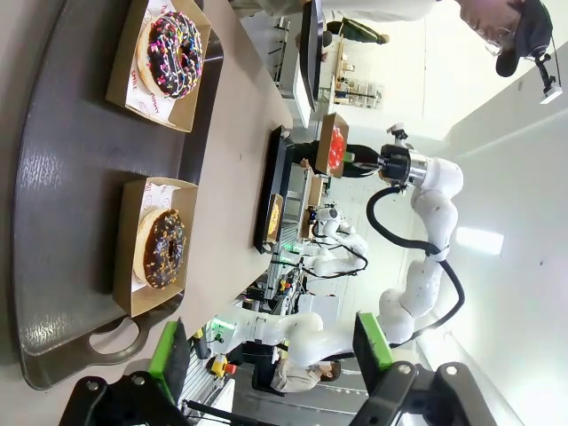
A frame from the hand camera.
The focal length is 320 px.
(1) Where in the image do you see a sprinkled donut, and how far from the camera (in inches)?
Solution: 175,53, 11in
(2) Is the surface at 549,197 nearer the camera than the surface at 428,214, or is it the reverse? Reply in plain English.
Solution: The surface at 428,214.
